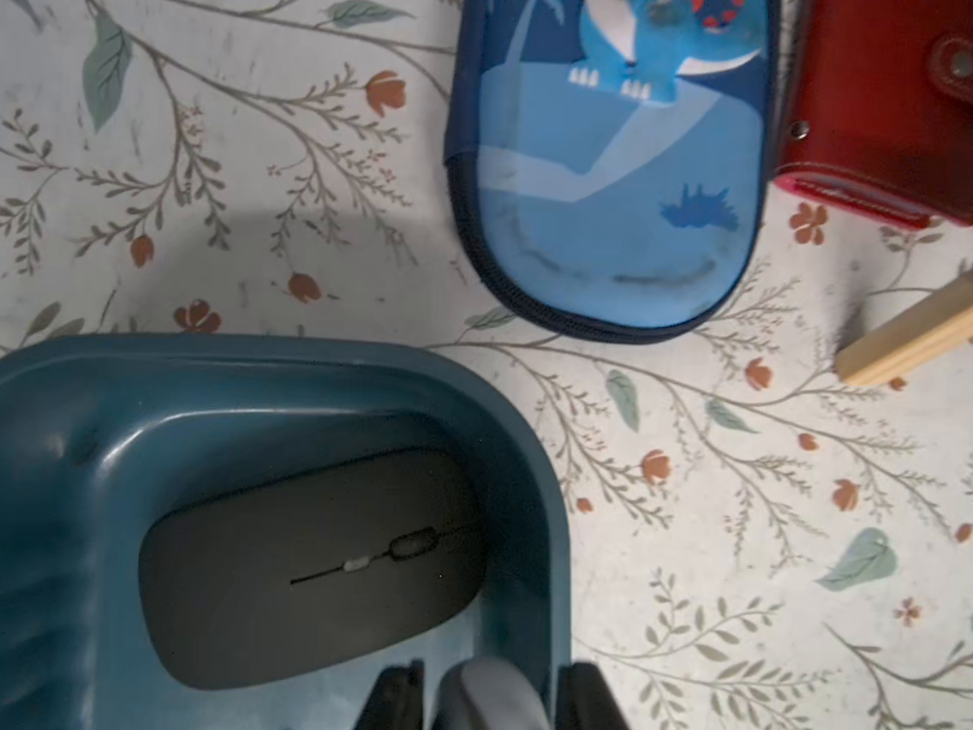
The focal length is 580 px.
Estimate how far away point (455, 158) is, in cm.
19.3
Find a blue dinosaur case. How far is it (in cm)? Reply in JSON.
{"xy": [610, 116], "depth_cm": 18.7}
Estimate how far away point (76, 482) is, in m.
0.185
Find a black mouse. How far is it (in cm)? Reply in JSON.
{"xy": [319, 566], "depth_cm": 18.5}
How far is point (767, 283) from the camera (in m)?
0.225
